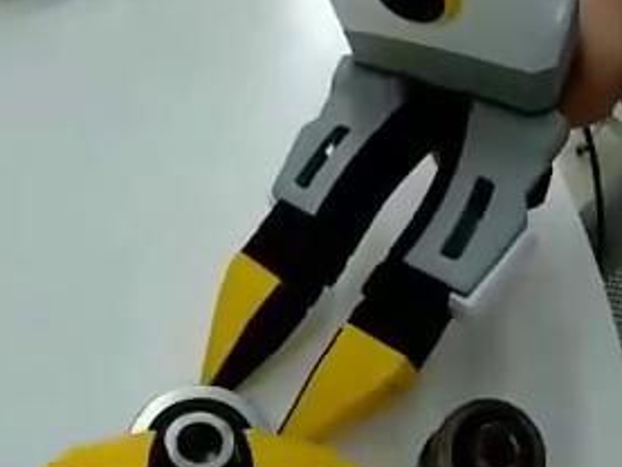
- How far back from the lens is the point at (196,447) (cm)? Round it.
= 13
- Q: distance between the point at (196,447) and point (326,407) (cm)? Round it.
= 4
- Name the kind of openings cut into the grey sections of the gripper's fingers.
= Narrow elongated slots
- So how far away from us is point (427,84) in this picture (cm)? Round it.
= 15
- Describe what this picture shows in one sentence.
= A gripper with grey, black and yellow fingers is held over a white surface, near a round silver and black part and a dark cylindrical object.
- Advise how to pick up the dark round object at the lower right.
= Grip it gently by its sides
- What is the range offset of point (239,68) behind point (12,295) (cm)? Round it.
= 19
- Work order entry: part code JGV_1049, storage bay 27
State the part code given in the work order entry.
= JGV_1049
